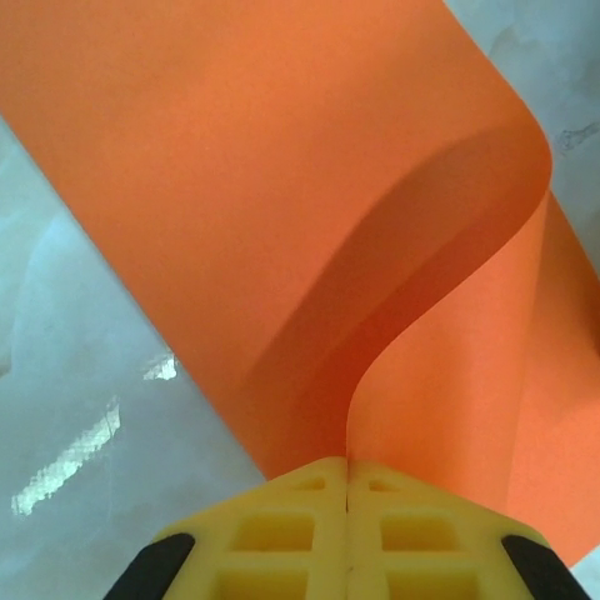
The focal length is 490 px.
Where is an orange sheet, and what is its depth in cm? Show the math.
Position in the image: (290, 171)
Edge pixels: (172, 347), (516, 97)
Span in the image = sqrt((516 - 172)**2 + (347 - 97)**2) = 425 px
Actual span ~ 10.0 cm
Depth = focal length * actual span / span in the image = 490 * 10.0 / 425 = 11.5 cm
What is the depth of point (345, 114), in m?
0.111
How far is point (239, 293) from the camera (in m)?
0.109
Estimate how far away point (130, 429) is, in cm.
10.6
